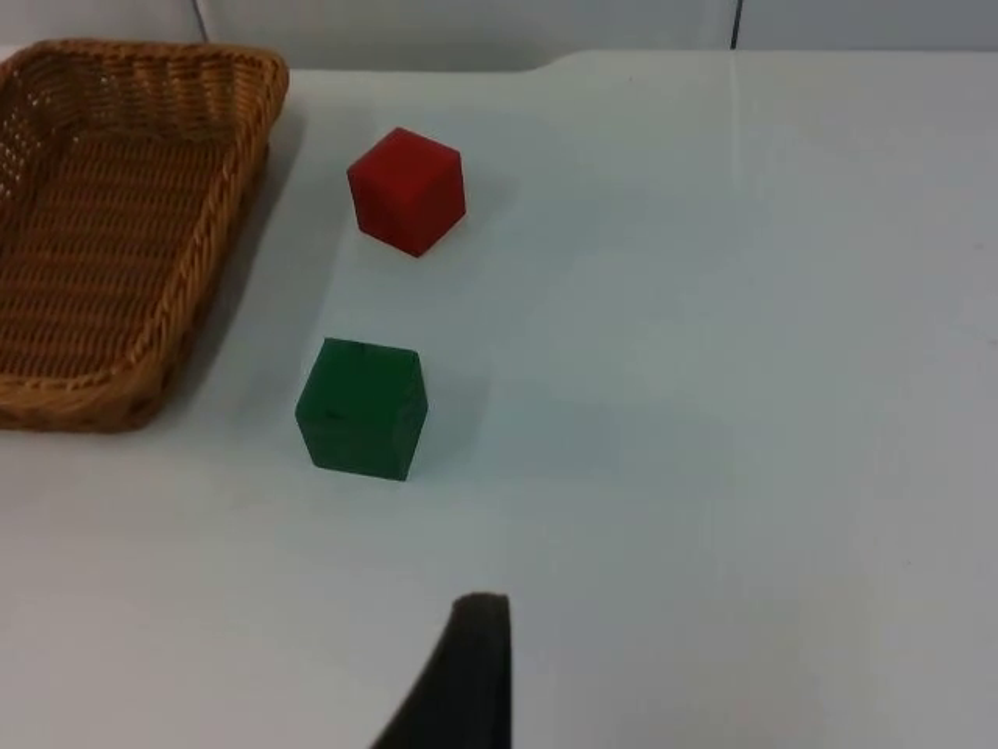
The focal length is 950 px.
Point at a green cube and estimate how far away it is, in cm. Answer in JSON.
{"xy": [362, 406], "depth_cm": 45.4}
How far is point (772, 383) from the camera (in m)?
0.51
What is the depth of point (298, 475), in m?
0.49
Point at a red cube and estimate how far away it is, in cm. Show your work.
Pixel: (407, 188)
Opposite edges: (352, 164), (462, 216)
Apparent size = √((462 - 352)² + (216 - 164)²) = 122 px
True size ≈ 7.5 cm
Depth = focal length · true size / apparent size = 950 · 7.5 / 122 = 58.4 cm
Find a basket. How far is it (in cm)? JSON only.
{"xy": [236, 219], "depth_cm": 56.2}
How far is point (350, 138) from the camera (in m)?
0.66
